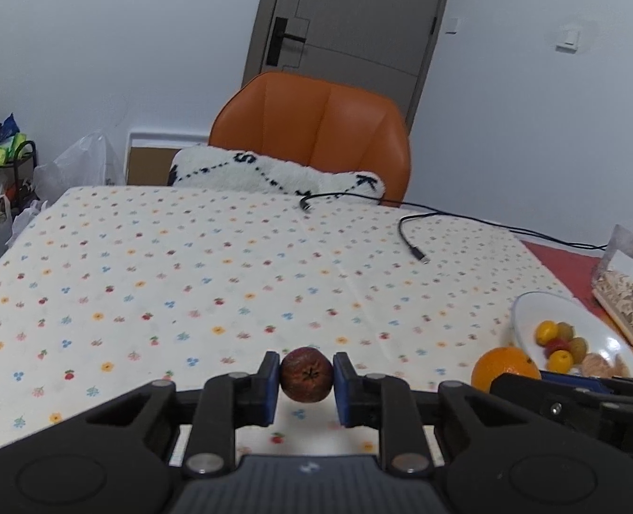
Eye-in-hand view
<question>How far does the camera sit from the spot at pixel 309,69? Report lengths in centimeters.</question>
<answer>About 146.5 centimeters</answer>
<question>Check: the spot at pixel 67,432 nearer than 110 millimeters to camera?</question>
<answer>Yes</answer>
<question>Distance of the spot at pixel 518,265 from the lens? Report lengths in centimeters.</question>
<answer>About 46.9 centimeters</answer>
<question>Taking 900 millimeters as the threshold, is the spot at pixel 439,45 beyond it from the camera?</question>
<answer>Yes</answer>
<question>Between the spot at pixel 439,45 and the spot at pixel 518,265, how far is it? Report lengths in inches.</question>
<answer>About 60.1 inches</answer>
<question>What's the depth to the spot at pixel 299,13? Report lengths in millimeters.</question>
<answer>About 1303 millimeters</answer>
